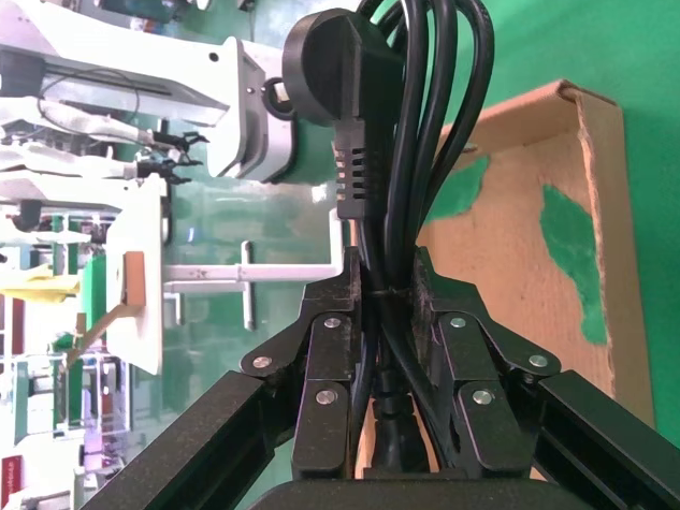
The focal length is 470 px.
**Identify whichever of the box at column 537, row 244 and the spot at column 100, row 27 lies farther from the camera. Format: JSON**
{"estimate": "spot at column 100, row 27"}

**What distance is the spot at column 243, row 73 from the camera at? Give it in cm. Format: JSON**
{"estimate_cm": 188.9}

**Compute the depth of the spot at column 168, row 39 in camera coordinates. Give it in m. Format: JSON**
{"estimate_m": 1.851}

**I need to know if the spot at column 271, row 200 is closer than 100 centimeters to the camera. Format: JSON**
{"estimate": false}

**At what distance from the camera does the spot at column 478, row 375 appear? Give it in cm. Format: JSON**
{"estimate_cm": 10.0}

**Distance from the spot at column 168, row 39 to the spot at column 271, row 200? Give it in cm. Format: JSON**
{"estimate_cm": 74.3}

